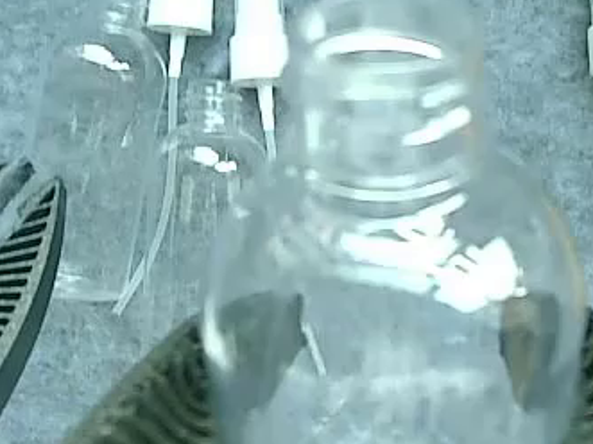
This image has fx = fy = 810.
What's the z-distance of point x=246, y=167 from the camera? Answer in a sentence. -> The distance from the camera to point x=246, y=167 is 29.7 cm.
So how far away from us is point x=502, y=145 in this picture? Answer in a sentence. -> Looking through the camera, point x=502, y=145 is about 28.8 cm away.
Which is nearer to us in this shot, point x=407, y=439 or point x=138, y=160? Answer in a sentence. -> Comparing point x=407, y=439 with point x=138, y=160, the nearer to the camera is point x=407, y=439.
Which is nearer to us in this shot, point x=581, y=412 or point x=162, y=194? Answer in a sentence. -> Between point x=581, y=412 and point x=162, y=194, the one closer to the camera is point x=581, y=412.
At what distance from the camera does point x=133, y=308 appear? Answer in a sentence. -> The range from the camera to point x=133, y=308 is 31.5 cm.
